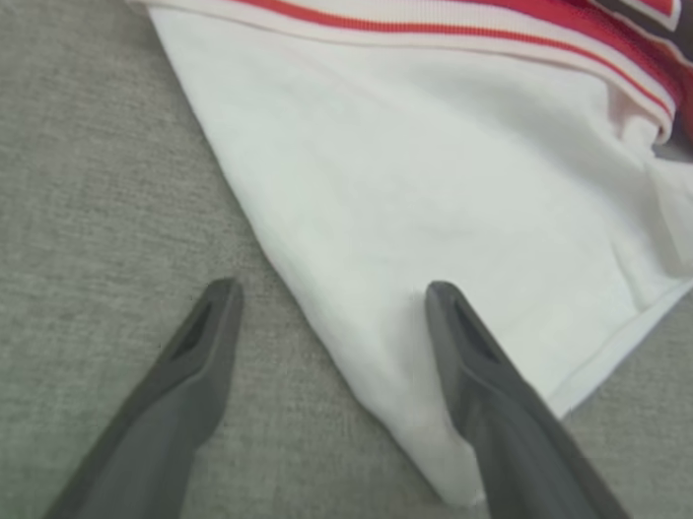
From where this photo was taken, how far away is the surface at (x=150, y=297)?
approximately 4.0 inches
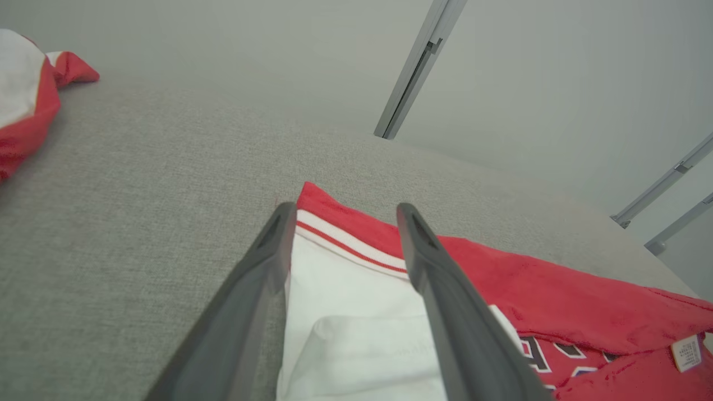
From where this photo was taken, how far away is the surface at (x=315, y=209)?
approximately 8.4 inches
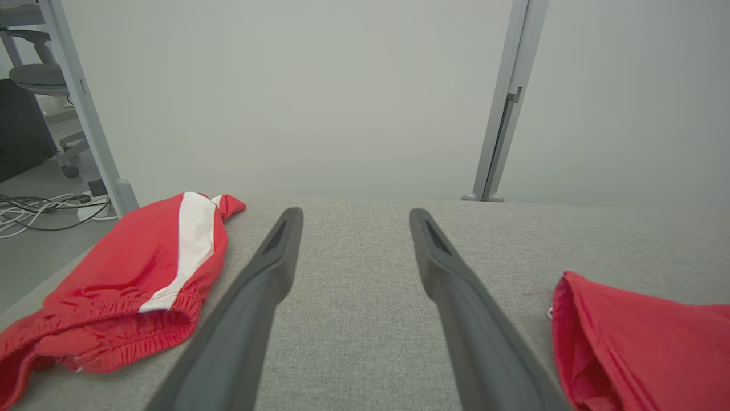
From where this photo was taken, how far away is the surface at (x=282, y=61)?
approximately 24.0 inches
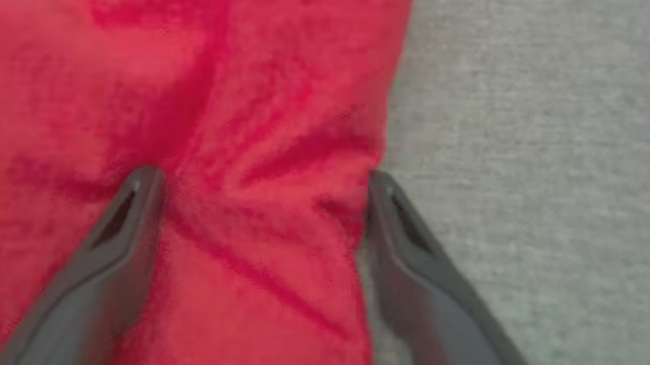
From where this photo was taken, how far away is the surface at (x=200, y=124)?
approximately 3.9 inches
